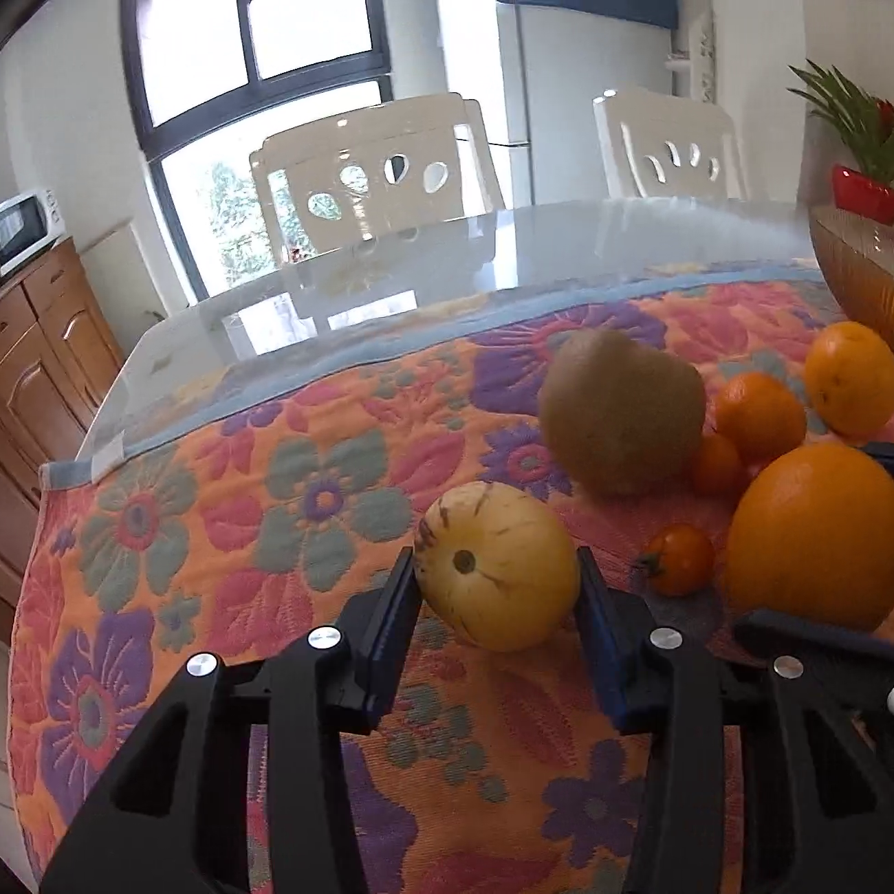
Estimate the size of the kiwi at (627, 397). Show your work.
Real size ≈ 5.3 cm
Endpoints: (586, 488), (650, 347)
Size in the image = √((650 − 586)² + (488 − 347)²) = 155 px
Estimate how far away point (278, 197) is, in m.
0.48
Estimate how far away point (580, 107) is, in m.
0.81
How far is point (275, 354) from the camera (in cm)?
26.6
